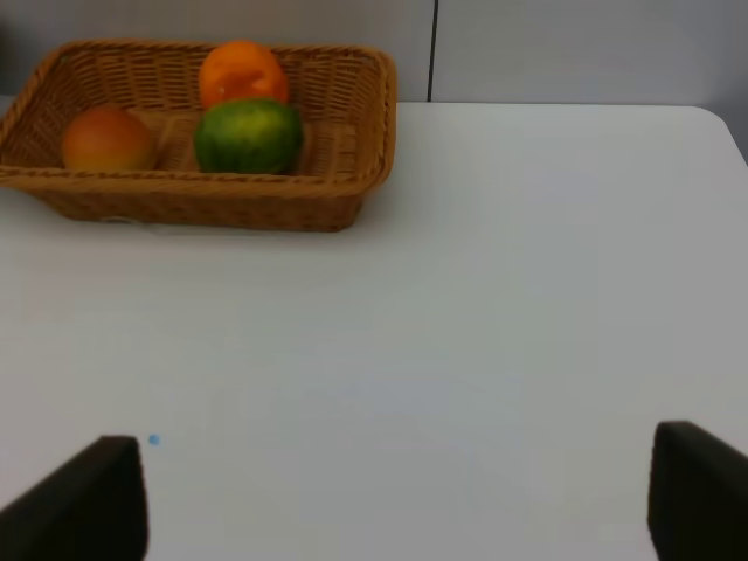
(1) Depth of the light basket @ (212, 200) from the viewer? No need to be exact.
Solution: 0.50 m.
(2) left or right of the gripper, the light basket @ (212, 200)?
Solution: Left.
